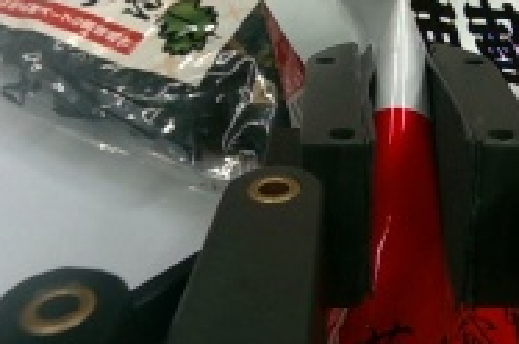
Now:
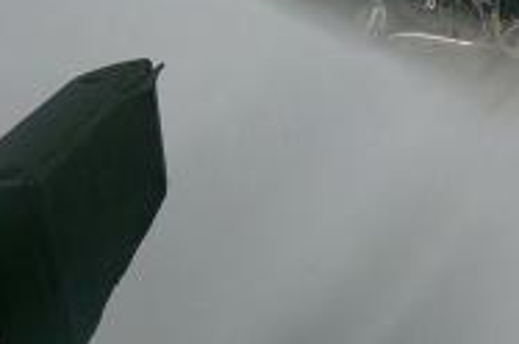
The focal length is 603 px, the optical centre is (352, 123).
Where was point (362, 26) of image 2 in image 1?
[125, 186]
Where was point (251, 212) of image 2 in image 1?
out of view
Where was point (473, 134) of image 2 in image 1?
hidden
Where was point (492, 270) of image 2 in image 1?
out of view
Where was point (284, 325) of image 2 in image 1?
out of view
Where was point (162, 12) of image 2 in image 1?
out of view
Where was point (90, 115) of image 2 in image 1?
on the gripper
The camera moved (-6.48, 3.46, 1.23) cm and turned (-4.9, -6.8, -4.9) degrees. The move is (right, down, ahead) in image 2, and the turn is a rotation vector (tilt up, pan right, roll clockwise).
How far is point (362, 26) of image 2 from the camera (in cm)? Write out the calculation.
Match in image 1: (125, 186)
Lens distortion: small
Without the rotation = (125, 186) rotated by (4.9, 6.8, 4.9) degrees = (202, 117)
Disparity in x = 202 − 362 = -160 px
Pixels from centre = 202 − 352 = -150 px
Depth = (focal length × move right − pixels from centre × move ahead) / disparity = (603 × (-6.48) − (-150) × 1.23) / (-160) = (-3907.44 − (-184.5)) / (-160) = -3722.94 / (-160) = 23.3 cm
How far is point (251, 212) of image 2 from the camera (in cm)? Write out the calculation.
Match in image 1: out of view, so can't triangulate
Estimated depth ≈ 19.4 cm
